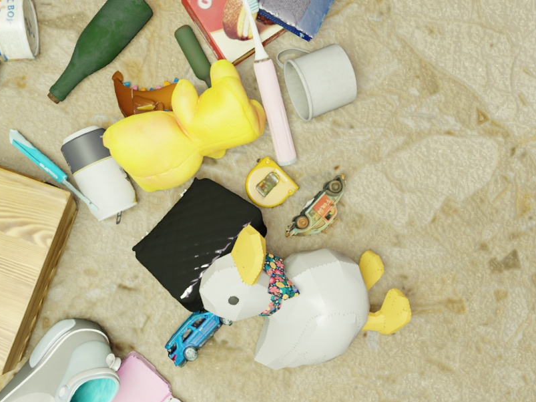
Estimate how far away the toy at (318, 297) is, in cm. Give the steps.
Opposite edges: (202, 277), (410, 321)
True size ≈ 26.7 cm
Size in the image = √((410 − 202)² + (321 − 277)²) = 213 px
Focal length ≈ 610 px
Distance from the camera = focal length × true size ÷ size in the image = 610 × 26.7 ÷ 213 = 76.5 cm
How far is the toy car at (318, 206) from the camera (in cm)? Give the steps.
Opposite edges: (343, 174), (288, 236)
True size ≈ 11.2 cm
Size in the image = √((343 − 288)² + (236 − 174)²) = 83 px
Distance from the camera = focal length × true size ÷ size in the image = 610 × 11.2 ÷ 83 = 82.3 cm
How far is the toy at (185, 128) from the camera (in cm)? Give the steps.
Opposite edges: (117, 163), (243, 87)
True size ≈ 18.5 cm
Size in the image = √((243 − 117)² + (163 − 87)²) = 147 px
Distance from the camera = focal length × true size ÷ size in the image = 610 × 18.5 ÷ 147 = 76.8 cm
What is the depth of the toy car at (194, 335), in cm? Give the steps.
Opposite edges: (218, 316), (173, 363)
True size ≈ 8.8 cm
Size in the image = √((218 − 173)² + (363 − 316)²) = 65 px
Distance from the camera = focal length × true size ÷ size in the image = 610 × 8.8 ÷ 65 = 82.6 cm
